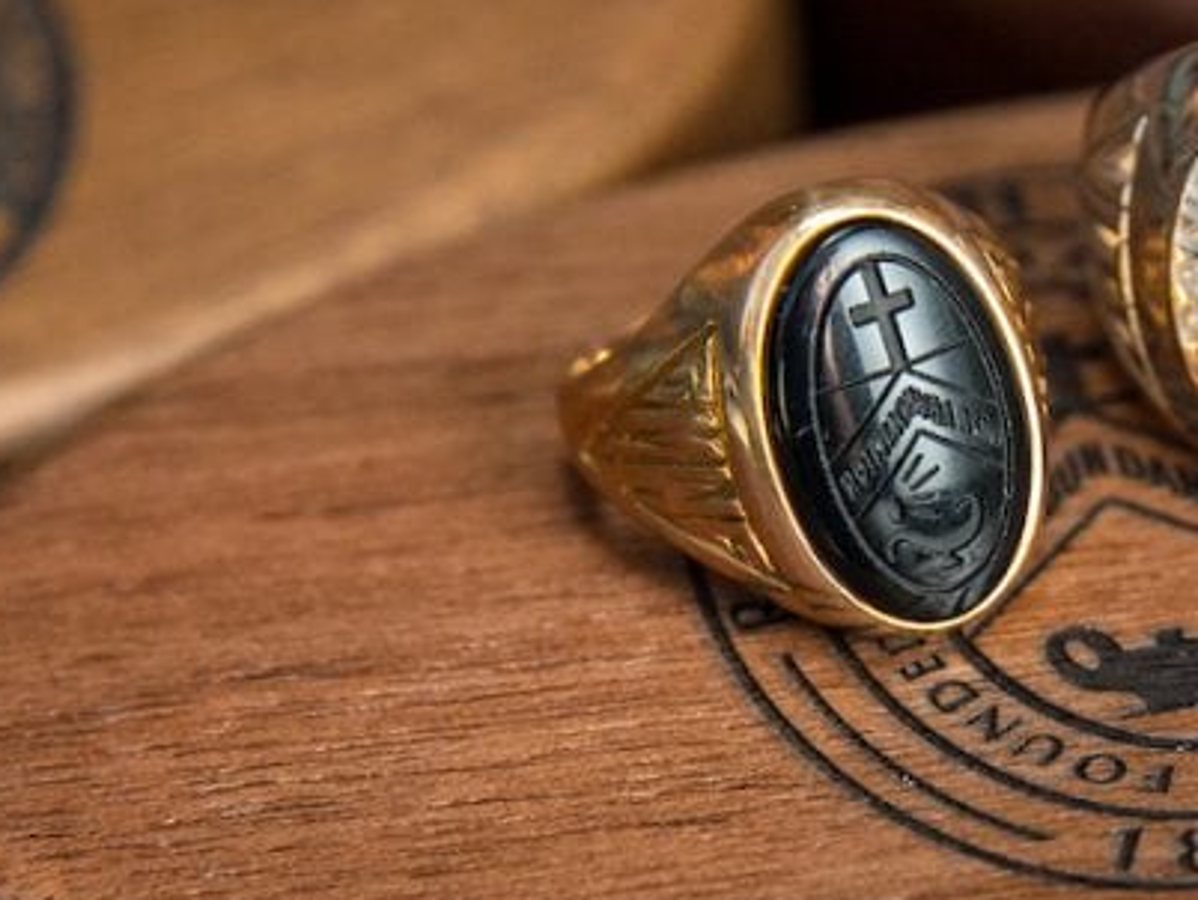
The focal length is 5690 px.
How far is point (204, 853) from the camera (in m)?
0.220
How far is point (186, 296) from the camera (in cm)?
26.3
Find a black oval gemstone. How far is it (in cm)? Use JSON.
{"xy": [898, 421], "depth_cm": 22.8}
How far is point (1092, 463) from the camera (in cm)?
24.2
